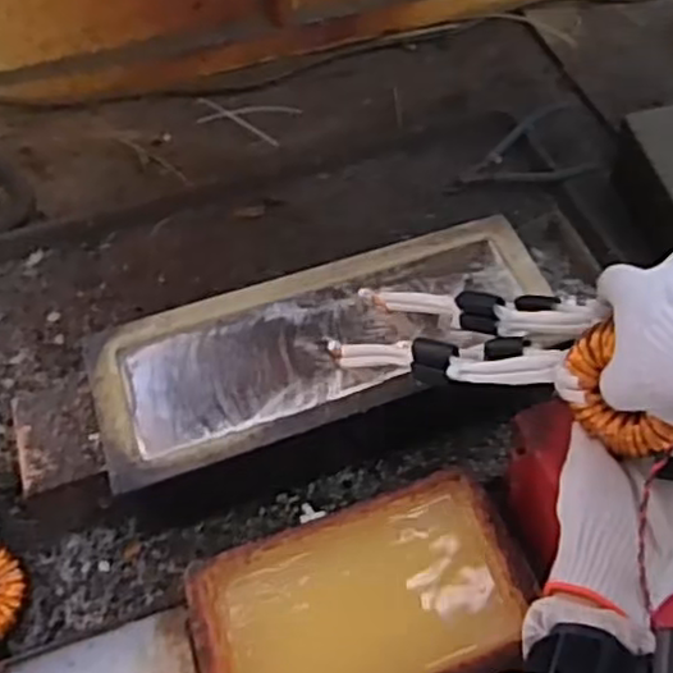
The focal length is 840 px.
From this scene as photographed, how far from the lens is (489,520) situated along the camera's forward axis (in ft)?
1.788

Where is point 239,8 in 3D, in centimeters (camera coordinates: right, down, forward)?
(-9.9, -36.5, 97.8)

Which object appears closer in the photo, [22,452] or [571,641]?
[571,641]

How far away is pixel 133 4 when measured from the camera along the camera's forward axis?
95.8 cm

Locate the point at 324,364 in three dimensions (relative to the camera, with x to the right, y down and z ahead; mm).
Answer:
(-4, 21, 620)

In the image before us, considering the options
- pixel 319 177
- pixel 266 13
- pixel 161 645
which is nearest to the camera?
pixel 161 645

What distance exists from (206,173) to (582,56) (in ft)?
1.538

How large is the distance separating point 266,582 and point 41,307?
372mm

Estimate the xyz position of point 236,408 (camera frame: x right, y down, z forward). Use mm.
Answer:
(-65, 52, 606)

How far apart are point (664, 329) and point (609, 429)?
3.97 inches

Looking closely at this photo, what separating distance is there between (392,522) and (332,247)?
1.044 ft

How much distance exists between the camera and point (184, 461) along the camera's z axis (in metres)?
0.585

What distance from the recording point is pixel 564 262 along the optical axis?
0.679 metres

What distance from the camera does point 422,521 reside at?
558 mm

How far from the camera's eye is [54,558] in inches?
25.35

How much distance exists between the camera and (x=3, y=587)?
1.958 ft

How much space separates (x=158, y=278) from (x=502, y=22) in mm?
535

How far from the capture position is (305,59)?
1.016 meters

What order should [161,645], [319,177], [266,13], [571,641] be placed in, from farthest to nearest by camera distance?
[266,13] > [319,177] > [161,645] > [571,641]

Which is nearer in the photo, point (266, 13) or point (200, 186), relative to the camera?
point (200, 186)

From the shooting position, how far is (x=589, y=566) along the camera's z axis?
16.81 inches

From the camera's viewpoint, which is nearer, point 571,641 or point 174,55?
point 571,641

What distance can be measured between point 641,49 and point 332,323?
0.621 meters
